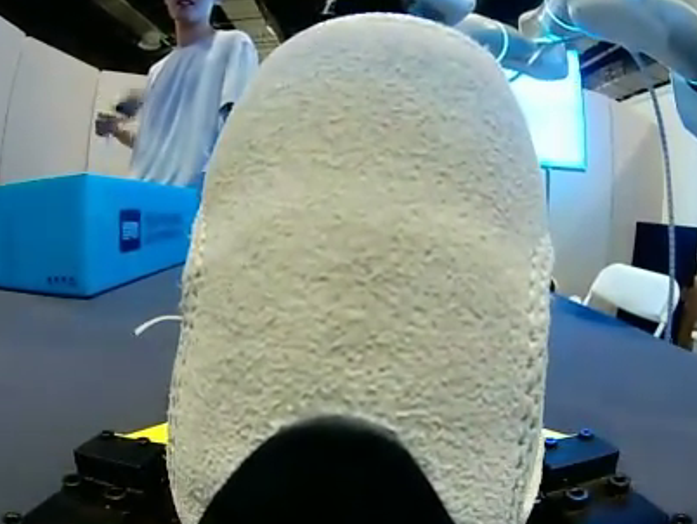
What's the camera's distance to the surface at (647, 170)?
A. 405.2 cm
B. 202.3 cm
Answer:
B
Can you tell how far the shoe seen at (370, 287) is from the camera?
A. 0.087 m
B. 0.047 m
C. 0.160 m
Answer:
B
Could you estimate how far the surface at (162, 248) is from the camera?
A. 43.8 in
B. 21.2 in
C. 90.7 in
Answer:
B
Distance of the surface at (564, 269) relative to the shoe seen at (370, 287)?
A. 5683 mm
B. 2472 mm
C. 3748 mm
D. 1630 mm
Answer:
B
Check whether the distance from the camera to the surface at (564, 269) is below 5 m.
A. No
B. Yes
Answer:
B
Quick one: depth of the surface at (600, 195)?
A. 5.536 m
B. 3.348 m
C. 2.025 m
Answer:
C
